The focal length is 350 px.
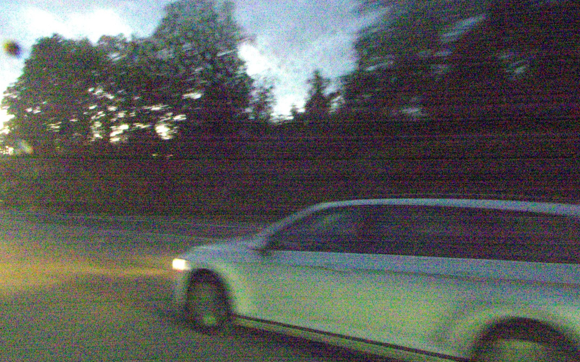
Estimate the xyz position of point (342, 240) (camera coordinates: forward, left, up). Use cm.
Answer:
(382, -58, -63)

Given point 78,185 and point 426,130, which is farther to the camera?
point 78,185

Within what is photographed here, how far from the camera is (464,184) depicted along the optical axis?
18.6m

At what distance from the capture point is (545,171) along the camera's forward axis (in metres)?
17.0

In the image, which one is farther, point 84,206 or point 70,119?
point 70,119

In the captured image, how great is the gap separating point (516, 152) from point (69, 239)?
20.5m

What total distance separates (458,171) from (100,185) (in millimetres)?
33669

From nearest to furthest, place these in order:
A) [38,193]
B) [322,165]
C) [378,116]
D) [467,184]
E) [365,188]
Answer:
[467,184]
[365,188]
[322,165]
[378,116]
[38,193]

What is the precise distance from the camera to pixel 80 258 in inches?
301

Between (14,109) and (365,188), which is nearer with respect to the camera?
(365,188)

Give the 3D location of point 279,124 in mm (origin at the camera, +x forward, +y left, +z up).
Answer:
(58571, 1885, 9200)

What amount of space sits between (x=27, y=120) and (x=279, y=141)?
171 feet

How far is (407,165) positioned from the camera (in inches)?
789

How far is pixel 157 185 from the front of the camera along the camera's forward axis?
30990 mm

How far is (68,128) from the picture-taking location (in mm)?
55822

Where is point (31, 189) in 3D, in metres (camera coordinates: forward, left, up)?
(42.74, 33.01, -1.06)

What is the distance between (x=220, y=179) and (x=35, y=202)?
22.3m

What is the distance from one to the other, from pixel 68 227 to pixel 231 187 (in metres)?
13.1

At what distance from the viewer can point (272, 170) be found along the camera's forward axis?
85.8ft

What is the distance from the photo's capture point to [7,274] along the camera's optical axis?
5.97 meters

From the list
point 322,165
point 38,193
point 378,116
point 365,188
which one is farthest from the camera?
point 38,193

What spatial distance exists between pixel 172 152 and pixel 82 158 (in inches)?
875

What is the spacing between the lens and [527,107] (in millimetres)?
28425
